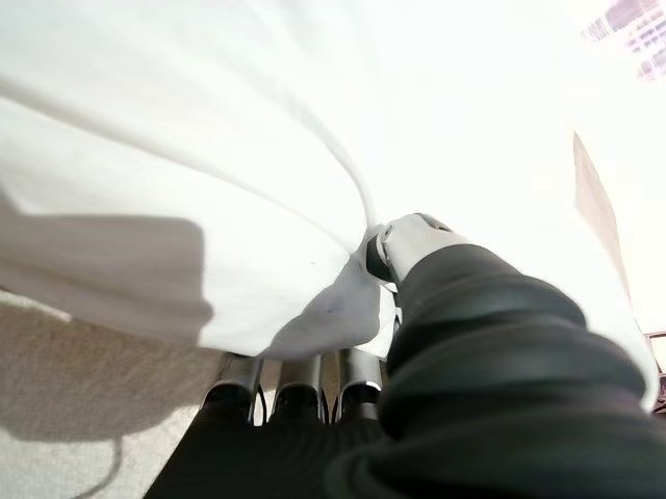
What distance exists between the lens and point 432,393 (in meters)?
0.05

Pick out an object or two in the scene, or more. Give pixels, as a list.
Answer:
- white cloth (333, 312)
